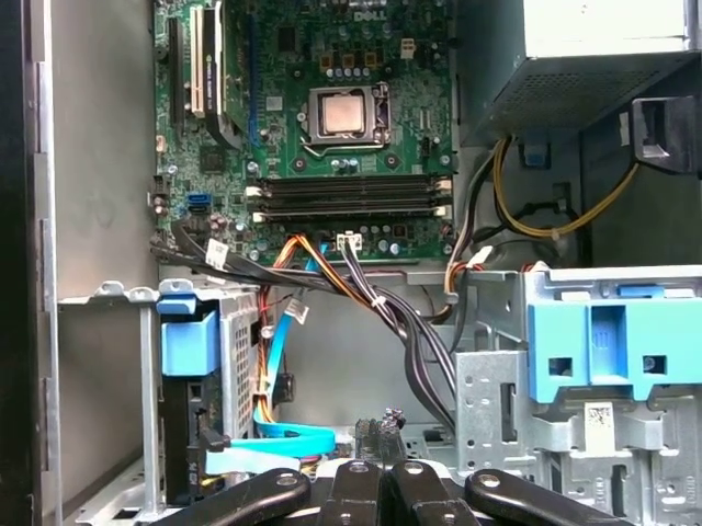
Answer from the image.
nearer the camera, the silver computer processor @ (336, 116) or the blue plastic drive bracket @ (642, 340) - The blue plastic drive bracket.
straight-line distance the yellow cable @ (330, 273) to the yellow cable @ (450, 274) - 9.5cm.
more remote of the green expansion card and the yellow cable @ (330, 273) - The green expansion card.
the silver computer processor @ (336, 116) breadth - 4.8cm.
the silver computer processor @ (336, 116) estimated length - 7.1cm.
